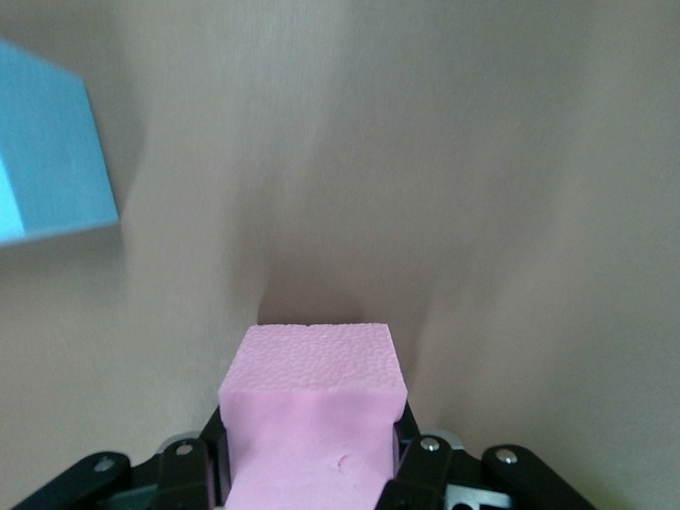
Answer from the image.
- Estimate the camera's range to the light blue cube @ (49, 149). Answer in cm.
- 14cm
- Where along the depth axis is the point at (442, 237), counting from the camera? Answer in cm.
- 19cm
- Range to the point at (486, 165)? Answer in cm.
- 18cm
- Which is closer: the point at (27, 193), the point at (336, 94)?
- the point at (27, 193)
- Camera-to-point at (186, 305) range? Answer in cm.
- 18cm
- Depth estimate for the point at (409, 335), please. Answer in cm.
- 19cm
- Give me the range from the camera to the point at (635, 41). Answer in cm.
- 18cm
